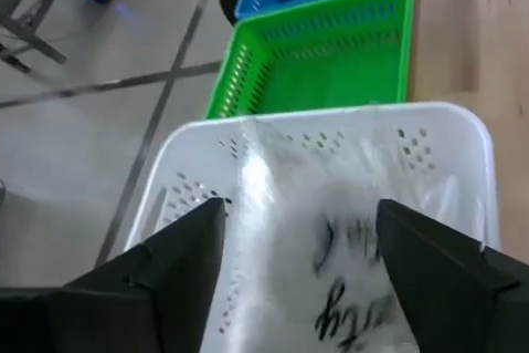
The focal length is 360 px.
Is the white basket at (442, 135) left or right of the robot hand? right
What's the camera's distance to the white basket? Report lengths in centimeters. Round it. roughly 17 centimeters
